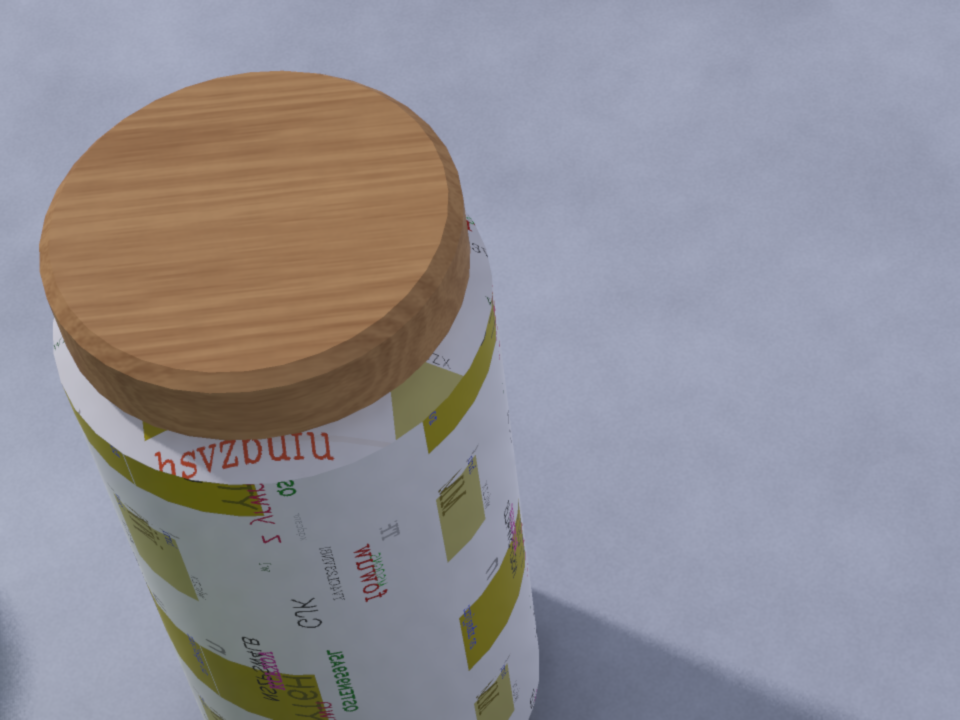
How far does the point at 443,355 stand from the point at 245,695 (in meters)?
0.083

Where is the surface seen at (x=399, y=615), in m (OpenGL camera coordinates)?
(-0.013, -0.041, -0.311)

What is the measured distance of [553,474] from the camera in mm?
419

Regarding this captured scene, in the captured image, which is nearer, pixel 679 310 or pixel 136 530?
pixel 136 530

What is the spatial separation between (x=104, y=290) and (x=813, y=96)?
0.832 feet

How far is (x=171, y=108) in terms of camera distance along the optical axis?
29.4cm

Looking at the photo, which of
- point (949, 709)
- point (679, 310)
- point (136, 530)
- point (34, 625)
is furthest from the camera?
point (679, 310)

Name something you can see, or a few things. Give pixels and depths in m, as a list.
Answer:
- jar (299, 400): 0.266 m

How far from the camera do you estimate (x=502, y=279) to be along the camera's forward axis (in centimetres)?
45.3

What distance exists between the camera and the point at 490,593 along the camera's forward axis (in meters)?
0.329

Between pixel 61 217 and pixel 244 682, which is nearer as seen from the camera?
pixel 61 217

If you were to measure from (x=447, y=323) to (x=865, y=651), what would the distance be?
14.9cm

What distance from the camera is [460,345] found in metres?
0.285

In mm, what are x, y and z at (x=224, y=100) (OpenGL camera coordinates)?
(-39, 39, -294)

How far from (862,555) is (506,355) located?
9.2 cm

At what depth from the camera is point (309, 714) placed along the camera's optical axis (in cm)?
33.0

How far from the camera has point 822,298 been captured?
0.442 meters

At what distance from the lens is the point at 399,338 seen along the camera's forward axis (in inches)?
10.55
